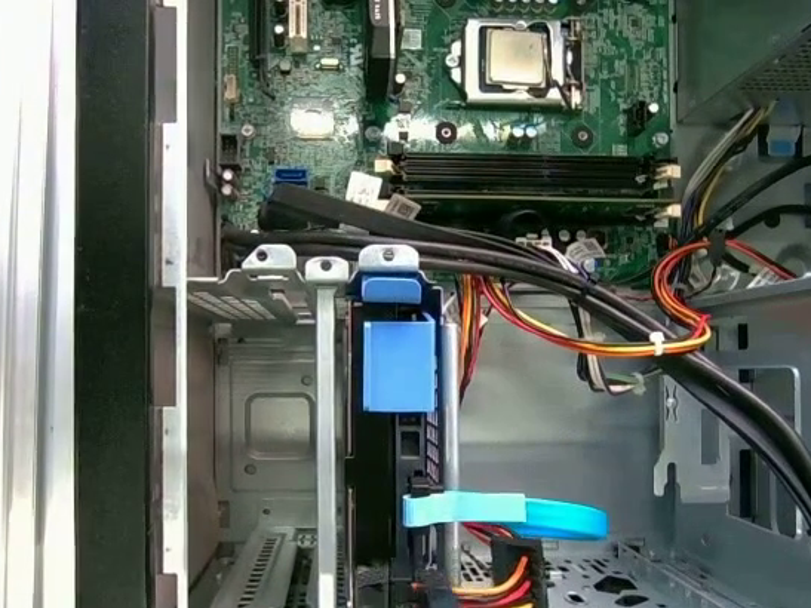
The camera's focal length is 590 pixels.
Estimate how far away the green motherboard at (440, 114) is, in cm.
32.3
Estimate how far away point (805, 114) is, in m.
0.32
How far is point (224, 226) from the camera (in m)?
0.29
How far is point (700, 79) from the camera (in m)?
0.31
